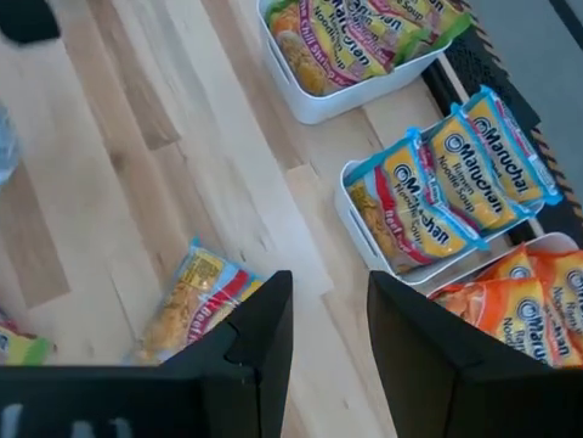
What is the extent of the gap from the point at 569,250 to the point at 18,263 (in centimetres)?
58.2

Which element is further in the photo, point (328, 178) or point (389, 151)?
point (328, 178)

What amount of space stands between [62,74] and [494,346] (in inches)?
21.37

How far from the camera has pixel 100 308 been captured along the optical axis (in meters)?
0.42

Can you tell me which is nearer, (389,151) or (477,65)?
(389,151)

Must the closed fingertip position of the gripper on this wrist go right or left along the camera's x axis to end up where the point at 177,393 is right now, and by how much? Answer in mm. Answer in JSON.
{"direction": "left", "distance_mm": 22}

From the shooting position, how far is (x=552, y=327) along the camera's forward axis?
0.36 m

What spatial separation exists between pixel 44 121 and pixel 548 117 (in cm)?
172.4

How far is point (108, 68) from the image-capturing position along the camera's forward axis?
0.48 m

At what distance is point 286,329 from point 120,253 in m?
0.40

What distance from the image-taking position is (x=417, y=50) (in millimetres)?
445

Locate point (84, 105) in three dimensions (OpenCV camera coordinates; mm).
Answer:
(-244, -134, 463)

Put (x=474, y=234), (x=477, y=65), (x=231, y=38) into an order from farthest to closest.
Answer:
(x=477, y=65) → (x=231, y=38) → (x=474, y=234)

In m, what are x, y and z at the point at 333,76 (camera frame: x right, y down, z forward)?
(0.045, -0.154, 0.423)

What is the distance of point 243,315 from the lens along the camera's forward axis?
3.02 inches

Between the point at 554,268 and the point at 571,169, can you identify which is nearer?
the point at 554,268

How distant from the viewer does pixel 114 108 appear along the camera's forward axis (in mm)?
467

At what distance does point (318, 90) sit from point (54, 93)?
31.1 centimetres

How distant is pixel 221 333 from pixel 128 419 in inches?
1.36

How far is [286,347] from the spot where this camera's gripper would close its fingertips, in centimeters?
2.7

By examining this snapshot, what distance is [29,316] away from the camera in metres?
0.41

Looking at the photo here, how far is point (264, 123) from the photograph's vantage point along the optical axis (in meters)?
0.48

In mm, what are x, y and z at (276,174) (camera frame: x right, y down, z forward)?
(-18, -53, 473)

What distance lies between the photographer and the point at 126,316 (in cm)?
42.2

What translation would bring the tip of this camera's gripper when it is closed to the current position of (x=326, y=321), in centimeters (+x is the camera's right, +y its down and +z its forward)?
(2.7, 9.7, 33.5)

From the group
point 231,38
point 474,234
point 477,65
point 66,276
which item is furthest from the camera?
point 477,65

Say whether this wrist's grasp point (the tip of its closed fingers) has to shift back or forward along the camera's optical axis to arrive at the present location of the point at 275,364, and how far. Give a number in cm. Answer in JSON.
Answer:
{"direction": "back", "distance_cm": 3.7}
